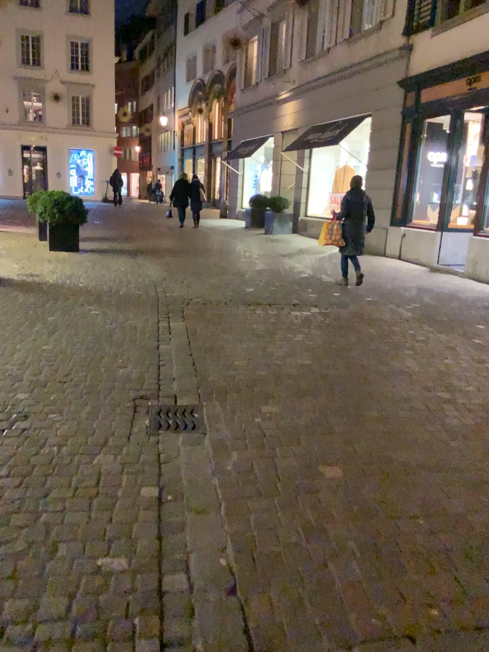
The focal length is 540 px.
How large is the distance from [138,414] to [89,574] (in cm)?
136

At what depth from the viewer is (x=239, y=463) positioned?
2.70 meters

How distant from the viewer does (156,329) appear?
16.2ft

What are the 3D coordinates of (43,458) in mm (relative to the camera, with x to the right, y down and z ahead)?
(-970, 639, 2632)

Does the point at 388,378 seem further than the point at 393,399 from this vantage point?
Yes

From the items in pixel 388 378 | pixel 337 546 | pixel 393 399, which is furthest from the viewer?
pixel 388 378

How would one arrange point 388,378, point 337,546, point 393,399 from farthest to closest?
point 388,378 → point 393,399 → point 337,546

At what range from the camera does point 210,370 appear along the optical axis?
158 inches

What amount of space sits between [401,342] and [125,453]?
3.01 metres

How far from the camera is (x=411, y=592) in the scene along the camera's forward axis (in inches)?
74.4

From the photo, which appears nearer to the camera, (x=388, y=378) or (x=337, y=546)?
(x=337, y=546)

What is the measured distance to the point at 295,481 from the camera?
8.37 ft

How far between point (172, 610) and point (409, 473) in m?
1.38

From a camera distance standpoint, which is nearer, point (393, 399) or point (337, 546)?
point (337, 546)

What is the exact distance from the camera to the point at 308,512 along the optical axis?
231cm

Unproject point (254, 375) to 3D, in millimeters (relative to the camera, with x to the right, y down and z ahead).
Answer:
(73, 361, 3933)

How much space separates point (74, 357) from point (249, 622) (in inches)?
107

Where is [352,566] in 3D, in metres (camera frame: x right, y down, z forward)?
(0.39, 0.88, 2.00)

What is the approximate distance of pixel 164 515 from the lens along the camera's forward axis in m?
2.27

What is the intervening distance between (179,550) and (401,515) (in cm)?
95

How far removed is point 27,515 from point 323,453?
1.44 m

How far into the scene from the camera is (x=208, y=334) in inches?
192

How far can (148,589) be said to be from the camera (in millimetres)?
1853
